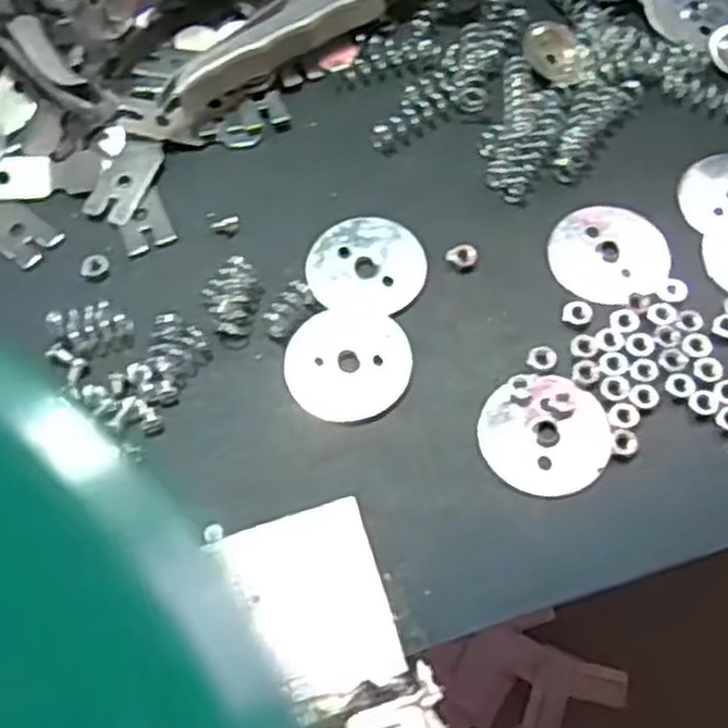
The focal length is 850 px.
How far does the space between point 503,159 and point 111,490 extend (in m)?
0.211

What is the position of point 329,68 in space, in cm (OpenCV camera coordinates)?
(-1.6, -13.9, 39.1)

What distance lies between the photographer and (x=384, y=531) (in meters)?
0.303

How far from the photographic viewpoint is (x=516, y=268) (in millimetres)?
346

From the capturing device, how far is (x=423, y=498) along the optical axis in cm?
30.9

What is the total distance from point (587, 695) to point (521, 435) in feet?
1.930

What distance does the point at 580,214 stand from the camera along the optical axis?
1.170 ft

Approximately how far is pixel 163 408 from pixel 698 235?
226mm

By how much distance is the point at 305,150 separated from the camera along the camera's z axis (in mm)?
378

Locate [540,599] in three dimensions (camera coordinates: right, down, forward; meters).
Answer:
(0.061, 0.081, 0.299)

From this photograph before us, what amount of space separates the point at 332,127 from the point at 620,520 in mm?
208

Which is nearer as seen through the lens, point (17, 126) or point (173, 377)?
point (173, 377)

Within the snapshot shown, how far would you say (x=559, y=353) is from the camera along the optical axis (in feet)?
1.074

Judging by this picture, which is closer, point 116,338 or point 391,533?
point 391,533

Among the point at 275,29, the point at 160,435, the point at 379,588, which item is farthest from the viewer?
the point at 275,29

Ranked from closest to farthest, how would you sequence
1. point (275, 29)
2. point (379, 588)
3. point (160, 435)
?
point (379, 588)
point (160, 435)
point (275, 29)

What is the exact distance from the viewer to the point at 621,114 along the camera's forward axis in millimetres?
374

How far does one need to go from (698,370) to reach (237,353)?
17.6 centimetres

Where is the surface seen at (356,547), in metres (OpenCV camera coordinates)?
(-0.003, 0.063, 0.298)

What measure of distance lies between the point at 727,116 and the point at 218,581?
0.957ft

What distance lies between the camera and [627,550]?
0.990 feet

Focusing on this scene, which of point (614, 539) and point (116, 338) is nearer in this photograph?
point (614, 539)

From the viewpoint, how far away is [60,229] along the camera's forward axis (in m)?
0.361
